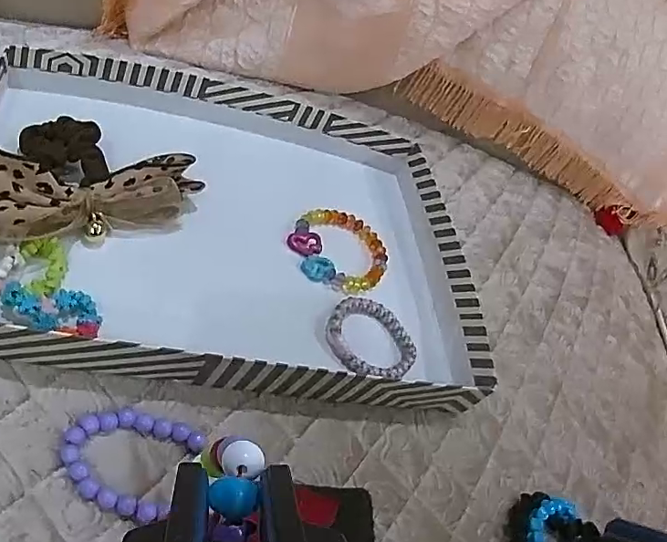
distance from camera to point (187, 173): 36.9 centimetres
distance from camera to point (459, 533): 29.8 centimetres
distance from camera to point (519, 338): 44.0 centimetres
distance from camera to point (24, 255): 26.6 centimetres
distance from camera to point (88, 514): 21.2 centimetres
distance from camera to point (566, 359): 45.5 centimetres
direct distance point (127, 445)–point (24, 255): 11.6 centimetres
